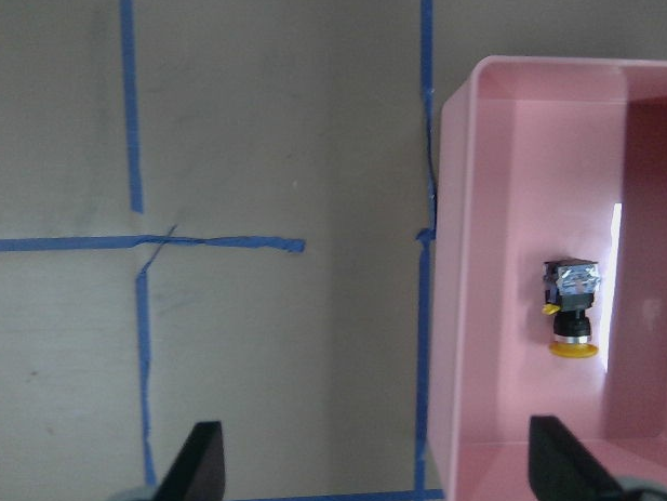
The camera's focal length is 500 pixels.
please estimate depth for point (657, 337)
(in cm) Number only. 44.4
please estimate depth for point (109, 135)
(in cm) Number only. 39.8
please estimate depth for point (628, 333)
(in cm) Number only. 44.2
